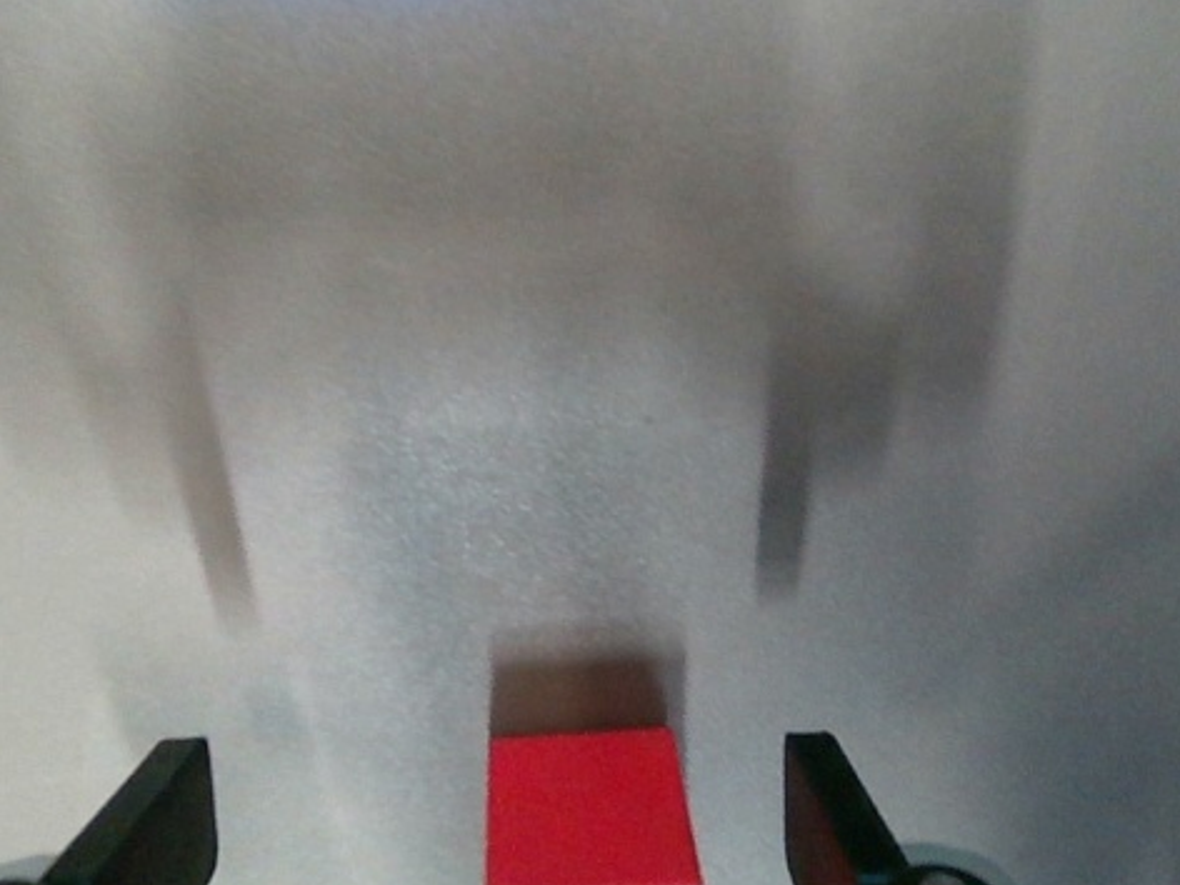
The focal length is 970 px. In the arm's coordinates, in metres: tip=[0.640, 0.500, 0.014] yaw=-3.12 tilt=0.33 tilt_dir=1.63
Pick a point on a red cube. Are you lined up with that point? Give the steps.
Red cube: at (593, 881)
Where the gripper would land: (502, 684)
Gap right in the picture: about 0.015 m
Gap up in the picture: about -0.008 m
Picture right, in the arm's axes = (cos(yaw), sin(yaw)) = (cos(-3.12), sin(-3.12)) = (-1.000, -0.022)
Picture up, in the arm's axes = (-sin(yaw), cos(yaw)) = (0.022, -1.000)
Move = gap right * picture right + gap up * picture up = 0.015 * (-1.000, -0.022) + (-0.008) * (0.022, -1.000) = (-0.015, 0.008) m
Target = tip + move = (0.640, 0.500) + (-0.015, 0.008) = (0.625, 0.508) m
Distance to move = sqrt((-0.015)^2 + 0.008^2) = 0.017 m
Lined up (within 0.02 m)? 0.017 < 0.02, so yes
